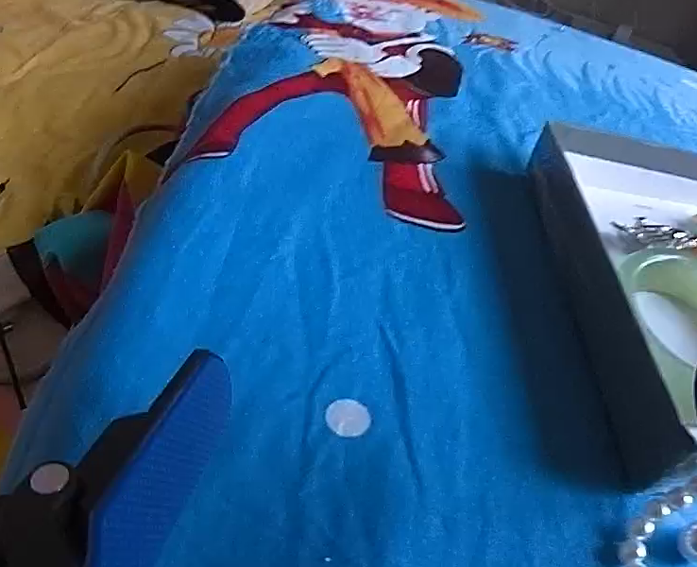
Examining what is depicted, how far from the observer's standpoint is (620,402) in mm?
167

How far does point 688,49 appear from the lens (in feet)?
3.46

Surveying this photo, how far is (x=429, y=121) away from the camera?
11.38 inches

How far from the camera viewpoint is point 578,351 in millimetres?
195

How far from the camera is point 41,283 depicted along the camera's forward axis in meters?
0.36

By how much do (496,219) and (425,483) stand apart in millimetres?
128

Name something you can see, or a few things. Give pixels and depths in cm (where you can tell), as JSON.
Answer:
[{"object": "blue cartoon blanket", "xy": [315, 311], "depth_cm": 19.0}, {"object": "green bangle", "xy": [693, 306]}, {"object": "tray", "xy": [566, 216], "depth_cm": 21.8}]

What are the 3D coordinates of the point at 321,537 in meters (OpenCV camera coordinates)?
(-0.009, 0.064, 0.139)

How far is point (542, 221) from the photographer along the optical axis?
0.24m

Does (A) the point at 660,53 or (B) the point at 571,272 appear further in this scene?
(A) the point at 660,53

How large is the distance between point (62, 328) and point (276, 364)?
238 mm

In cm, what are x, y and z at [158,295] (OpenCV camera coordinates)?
(-6.2, 0.5, 18.2)

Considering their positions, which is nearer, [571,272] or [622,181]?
[571,272]

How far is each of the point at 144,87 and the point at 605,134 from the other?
471 millimetres

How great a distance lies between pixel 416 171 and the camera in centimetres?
25.5

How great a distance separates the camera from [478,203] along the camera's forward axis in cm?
24.7

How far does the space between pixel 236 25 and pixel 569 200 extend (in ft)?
2.14

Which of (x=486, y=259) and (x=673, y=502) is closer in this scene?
(x=673, y=502)
